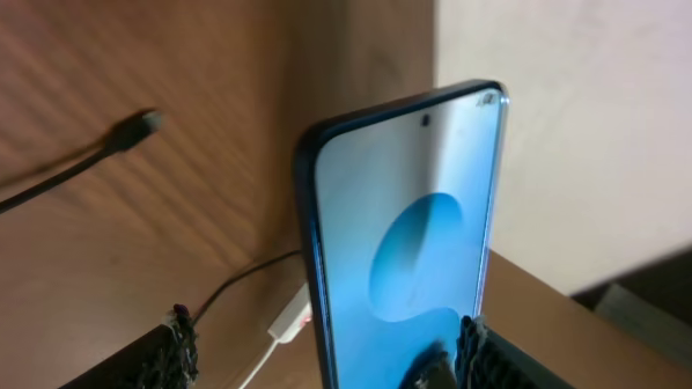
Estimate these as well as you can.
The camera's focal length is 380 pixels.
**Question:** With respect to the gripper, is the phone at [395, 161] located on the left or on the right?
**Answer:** right

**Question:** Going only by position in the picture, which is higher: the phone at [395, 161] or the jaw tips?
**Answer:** the phone at [395, 161]

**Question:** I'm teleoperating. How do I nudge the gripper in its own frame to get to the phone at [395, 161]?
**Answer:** 0.7 inches to the right, 1.6 inches up, 0.8 inches forward

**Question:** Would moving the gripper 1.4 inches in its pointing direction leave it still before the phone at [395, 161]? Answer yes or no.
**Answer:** no

